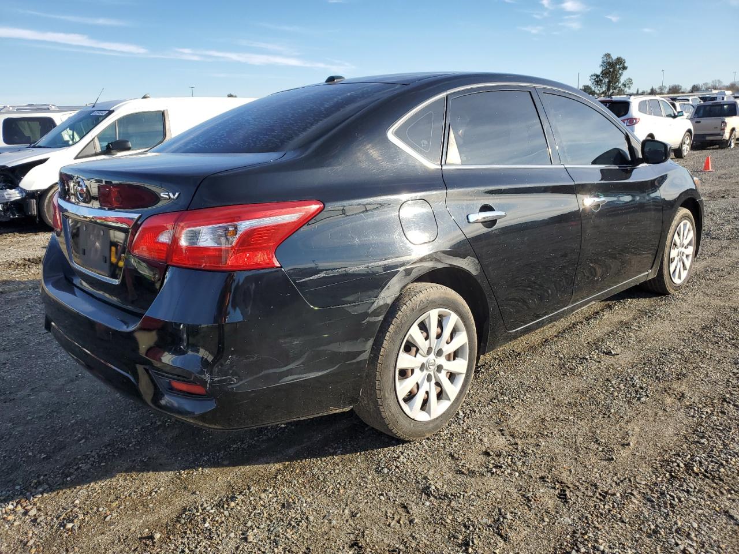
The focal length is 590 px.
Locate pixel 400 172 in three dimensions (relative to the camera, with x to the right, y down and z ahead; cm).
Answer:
(14, -47, 267)

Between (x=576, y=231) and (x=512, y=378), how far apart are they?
0.96 metres

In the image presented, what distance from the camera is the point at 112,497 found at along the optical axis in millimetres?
2512

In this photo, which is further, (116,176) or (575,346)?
(575,346)

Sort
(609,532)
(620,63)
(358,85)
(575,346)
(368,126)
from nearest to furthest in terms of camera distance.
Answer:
(609,532)
(368,126)
(358,85)
(575,346)
(620,63)

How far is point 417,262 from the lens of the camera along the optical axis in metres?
2.62

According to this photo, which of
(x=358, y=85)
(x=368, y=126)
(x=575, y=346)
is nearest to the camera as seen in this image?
(x=368, y=126)

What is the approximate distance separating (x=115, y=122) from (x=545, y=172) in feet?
26.8

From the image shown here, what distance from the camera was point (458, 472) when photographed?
261cm

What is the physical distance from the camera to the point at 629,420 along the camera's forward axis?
300 centimetres

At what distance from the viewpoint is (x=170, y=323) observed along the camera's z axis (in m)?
2.18

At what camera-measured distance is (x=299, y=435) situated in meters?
2.97

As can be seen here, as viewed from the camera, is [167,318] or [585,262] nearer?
[167,318]

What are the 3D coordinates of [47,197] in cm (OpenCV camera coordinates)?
(-481, -119, 878)

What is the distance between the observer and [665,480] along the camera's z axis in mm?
2479

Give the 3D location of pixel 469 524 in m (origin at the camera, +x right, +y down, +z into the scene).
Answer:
(0.38, 0.95, 2.26)

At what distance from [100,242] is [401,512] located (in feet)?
5.56

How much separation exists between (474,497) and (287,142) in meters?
1.74

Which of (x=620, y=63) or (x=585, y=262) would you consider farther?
(x=620, y=63)

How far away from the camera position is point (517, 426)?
9.77 ft

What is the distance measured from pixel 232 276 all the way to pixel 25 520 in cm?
133

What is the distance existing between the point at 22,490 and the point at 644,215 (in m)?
4.08

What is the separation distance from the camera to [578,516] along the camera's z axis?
2.28m
